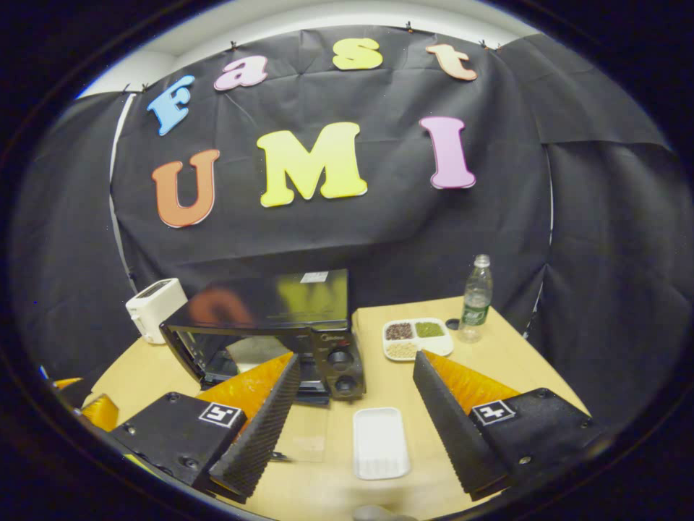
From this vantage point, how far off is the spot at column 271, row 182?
0.684 meters
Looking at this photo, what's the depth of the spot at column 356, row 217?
0.709 meters
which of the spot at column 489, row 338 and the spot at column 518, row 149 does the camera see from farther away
The spot at column 518, row 149
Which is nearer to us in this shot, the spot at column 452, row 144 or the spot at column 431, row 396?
The spot at column 431, row 396
